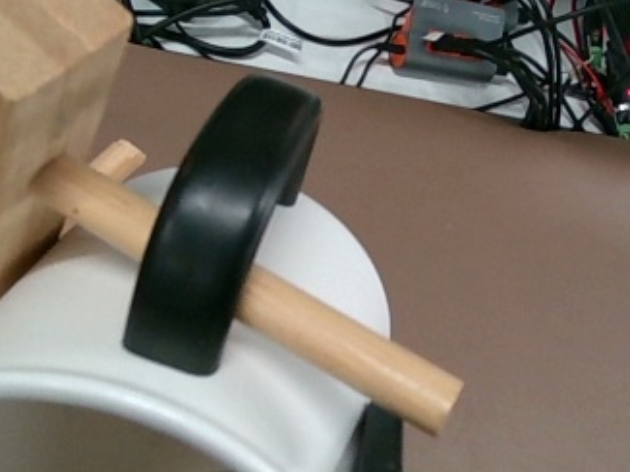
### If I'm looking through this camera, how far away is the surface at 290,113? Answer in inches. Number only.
5.1

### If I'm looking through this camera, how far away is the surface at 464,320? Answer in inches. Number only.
21.4

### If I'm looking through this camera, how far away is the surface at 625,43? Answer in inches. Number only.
28.5

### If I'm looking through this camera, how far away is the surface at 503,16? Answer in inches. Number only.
24.8

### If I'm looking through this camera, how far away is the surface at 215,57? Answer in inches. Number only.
22.1

